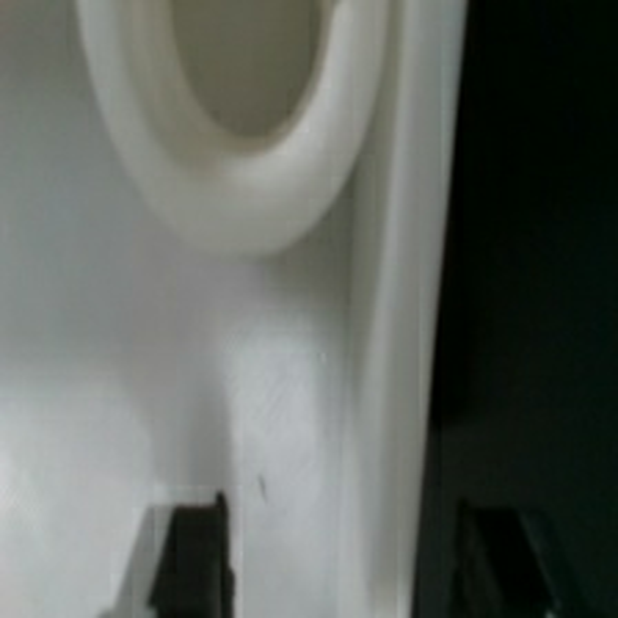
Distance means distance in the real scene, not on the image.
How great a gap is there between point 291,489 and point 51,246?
0.05 metres

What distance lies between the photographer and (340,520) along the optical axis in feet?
0.32

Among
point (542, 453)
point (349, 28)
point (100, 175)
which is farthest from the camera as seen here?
point (542, 453)

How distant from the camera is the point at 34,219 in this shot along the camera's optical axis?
0.251 ft

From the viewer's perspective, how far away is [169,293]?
0.271ft

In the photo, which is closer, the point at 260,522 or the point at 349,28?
the point at 349,28

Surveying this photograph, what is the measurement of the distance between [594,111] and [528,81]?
0.01 metres

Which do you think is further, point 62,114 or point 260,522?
point 260,522

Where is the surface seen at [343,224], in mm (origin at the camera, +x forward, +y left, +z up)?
(82, -6, 8)

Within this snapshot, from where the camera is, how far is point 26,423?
0.279 feet

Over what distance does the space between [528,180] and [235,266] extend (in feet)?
0.19

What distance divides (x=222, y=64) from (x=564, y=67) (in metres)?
0.06

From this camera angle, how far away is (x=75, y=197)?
3.01 inches

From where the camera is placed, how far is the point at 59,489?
8.9 cm

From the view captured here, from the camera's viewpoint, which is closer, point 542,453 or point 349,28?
point 349,28

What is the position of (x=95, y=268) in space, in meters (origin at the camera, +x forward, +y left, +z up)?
(0.080, 0.040, 0.004)

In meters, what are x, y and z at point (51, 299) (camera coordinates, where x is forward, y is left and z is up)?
(0.080, 0.048, 0.000)

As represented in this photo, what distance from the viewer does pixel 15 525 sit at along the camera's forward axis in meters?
0.09

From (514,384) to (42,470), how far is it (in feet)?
0.32

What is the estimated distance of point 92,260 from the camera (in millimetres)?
80

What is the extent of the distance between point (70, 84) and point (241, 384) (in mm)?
42

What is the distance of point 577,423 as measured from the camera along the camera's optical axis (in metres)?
0.10

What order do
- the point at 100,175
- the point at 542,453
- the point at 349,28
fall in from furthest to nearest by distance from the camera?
the point at 542,453 → the point at 100,175 → the point at 349,28
